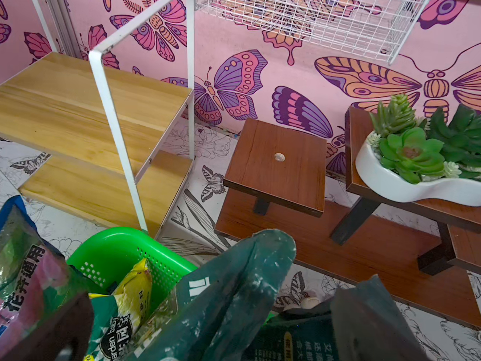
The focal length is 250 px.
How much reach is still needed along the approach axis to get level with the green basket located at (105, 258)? 0.220 meters.
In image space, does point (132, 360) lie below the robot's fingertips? Yes.
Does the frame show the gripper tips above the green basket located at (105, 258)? No.
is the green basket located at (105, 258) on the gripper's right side No.
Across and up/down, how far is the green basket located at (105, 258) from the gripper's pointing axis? 0.170 meters left; 0.206 meters down.
